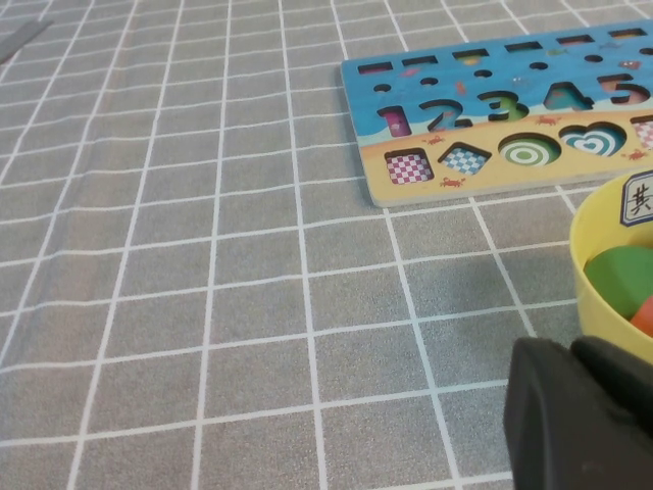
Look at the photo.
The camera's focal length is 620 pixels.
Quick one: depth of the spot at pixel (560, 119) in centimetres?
34.8 centimetres

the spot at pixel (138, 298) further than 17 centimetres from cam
yep

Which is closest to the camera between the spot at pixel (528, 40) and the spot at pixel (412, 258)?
the spot at pixel (412, 258)

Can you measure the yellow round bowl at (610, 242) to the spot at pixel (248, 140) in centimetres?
21.1 centimetres

